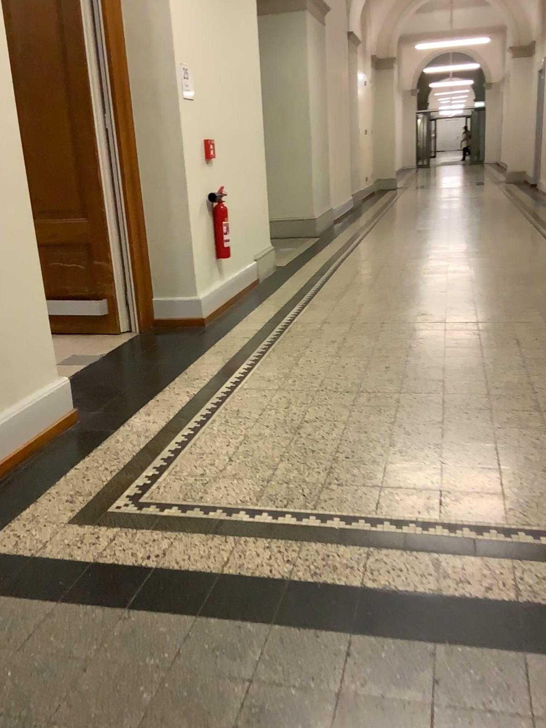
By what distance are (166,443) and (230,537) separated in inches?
33.7

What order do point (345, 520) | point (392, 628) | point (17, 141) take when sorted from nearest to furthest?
point (392, 628)
point (345, 520)
point (17, 141)

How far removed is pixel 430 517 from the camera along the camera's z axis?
7.57 feet

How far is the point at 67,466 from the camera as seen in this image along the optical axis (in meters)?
2.83

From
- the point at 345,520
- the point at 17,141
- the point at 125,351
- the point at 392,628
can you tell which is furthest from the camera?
the point at 125,351

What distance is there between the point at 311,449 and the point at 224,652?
48.4 inches

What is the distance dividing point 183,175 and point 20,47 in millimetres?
1295

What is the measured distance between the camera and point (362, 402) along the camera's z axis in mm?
3367

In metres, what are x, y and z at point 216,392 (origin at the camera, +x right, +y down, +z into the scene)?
(-0.28, 0.14, 3.63)

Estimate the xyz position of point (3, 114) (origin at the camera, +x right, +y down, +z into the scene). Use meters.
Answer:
(-1.06, -0.98, 2.78)

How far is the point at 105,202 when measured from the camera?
4.65 meters

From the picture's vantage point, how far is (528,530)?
2.19 m

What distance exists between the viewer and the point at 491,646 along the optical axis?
172 cm

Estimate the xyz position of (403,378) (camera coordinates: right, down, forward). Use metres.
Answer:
(0.66, 0.07, 3.65)

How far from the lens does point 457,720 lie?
150 centimetres

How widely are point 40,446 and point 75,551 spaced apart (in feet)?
3.06

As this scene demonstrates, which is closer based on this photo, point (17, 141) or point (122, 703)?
point (122, 703)

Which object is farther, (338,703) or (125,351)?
(125,351)

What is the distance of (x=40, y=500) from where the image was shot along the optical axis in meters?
2.56

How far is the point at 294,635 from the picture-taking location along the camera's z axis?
1.78 metres

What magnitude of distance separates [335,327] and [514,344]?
116 cm

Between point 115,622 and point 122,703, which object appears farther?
point 115,622

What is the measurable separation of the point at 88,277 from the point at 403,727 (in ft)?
12.9
